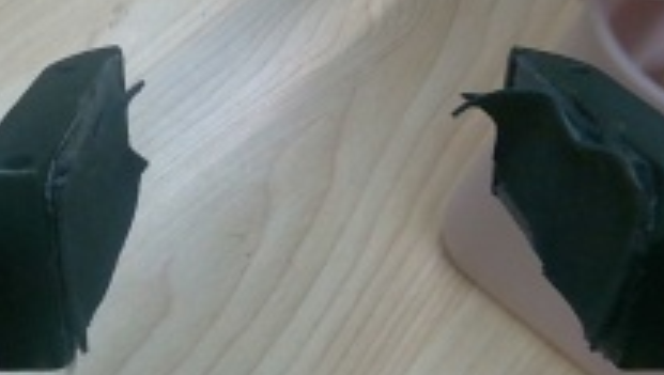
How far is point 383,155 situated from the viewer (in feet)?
0.933

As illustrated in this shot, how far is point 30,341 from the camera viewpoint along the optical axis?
3.13 inches

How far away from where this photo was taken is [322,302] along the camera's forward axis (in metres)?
0.253

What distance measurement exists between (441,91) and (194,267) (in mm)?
132

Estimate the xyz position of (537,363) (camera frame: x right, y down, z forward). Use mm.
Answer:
(71, 61, 260)

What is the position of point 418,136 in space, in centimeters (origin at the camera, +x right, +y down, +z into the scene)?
(3.5, -2.2, 29.2)

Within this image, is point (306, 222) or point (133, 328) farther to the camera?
point (306, 222)

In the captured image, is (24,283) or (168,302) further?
(168,302)

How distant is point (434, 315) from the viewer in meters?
0.259

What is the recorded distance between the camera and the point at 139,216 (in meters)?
0.251

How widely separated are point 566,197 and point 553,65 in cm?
2.2

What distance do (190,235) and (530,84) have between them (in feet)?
0.570

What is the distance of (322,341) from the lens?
0.247 meters

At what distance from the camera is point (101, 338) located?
23.1 cm

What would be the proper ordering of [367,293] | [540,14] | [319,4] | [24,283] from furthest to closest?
[540,14]
[319,4]
[367,293]
[24,283]

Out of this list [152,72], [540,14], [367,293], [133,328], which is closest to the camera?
[133,328]

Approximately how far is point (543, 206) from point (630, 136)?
0.056 ft

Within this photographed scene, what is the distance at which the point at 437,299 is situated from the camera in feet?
0.861

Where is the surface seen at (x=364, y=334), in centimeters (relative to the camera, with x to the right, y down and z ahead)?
(1.0, 5.1, 25.0)

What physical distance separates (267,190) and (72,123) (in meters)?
0.185

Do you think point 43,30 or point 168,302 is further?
point 43,30

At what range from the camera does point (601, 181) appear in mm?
86

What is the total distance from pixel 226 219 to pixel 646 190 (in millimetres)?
193
